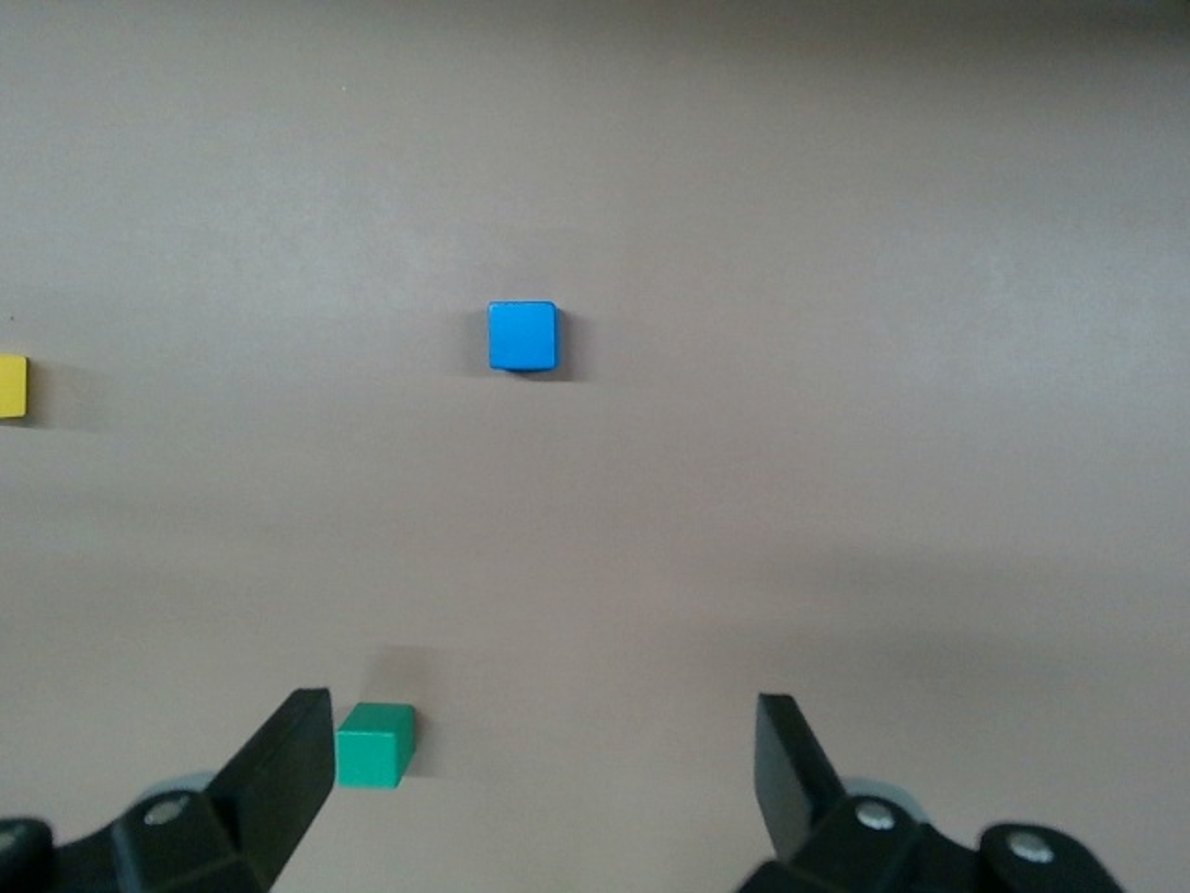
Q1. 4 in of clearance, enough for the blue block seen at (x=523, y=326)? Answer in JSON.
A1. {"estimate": true}

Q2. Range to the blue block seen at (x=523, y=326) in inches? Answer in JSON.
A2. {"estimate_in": 21.0}

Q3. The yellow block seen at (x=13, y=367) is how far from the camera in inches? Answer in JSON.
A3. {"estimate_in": 22.8}

